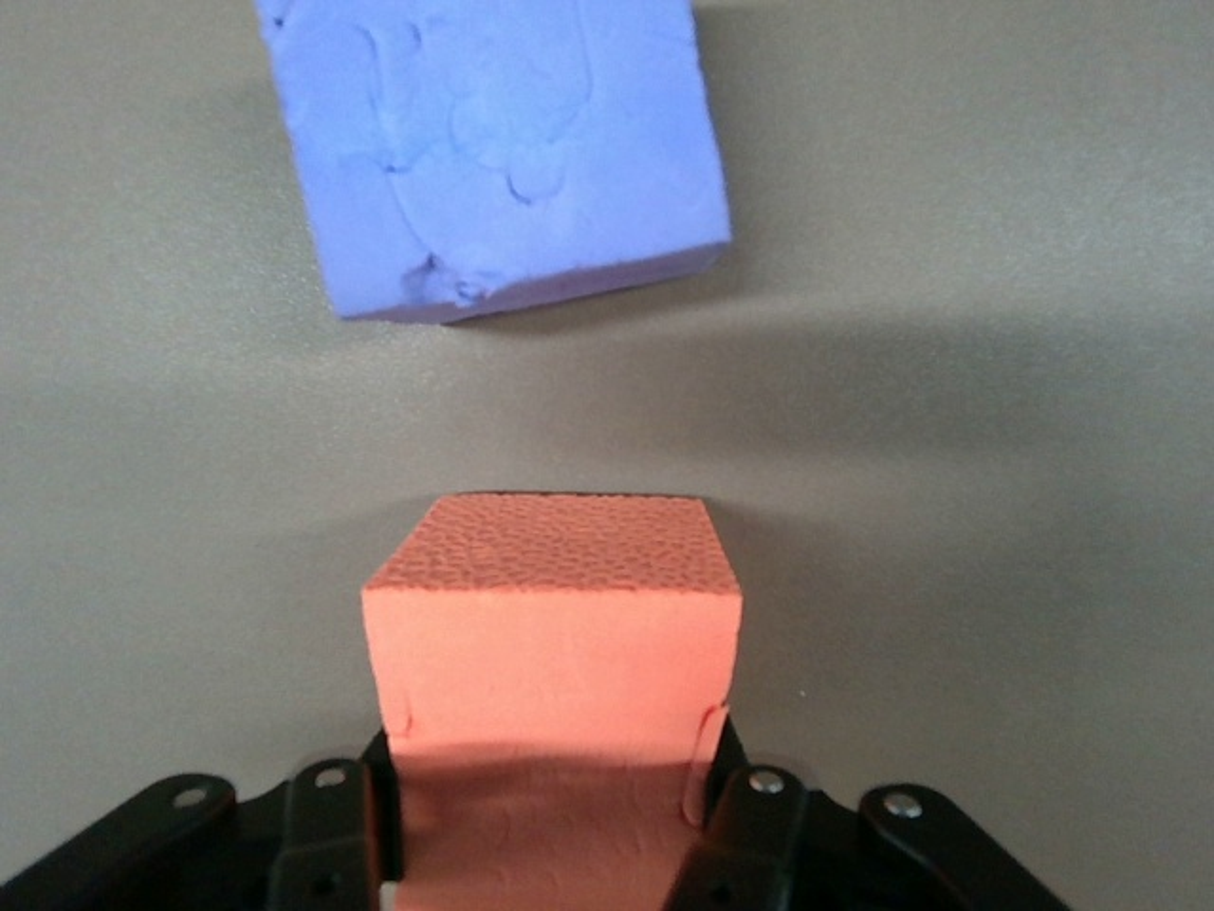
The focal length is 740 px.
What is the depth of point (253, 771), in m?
0.188
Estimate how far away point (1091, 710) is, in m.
0.177
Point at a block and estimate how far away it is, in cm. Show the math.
Position in the image: (503, 152)
Edge pixels: (299, 171), (704, 94)
Size in pixels = sqrt((704 - 299)^2 + (171 - 94)^2) = 412 px
Physical size: about 6.0 cm
Depth = focal length * physical size / size in pixels = 740 * 6.0 / 412 = 10.8 cm
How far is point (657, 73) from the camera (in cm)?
10.5
